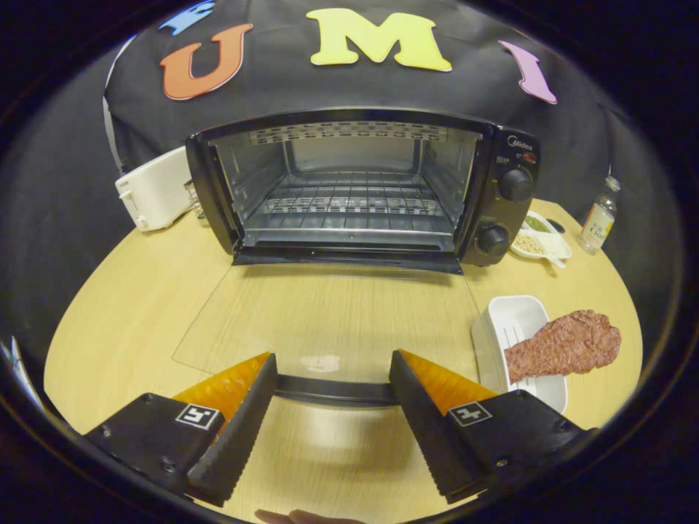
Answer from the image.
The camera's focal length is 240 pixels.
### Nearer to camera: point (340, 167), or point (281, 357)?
point (281, 357)

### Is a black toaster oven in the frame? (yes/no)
yes

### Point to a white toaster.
(153, 190)

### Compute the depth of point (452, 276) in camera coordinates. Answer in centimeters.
26.0 cm

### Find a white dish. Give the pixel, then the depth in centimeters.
(513, 336), 17.9 cm

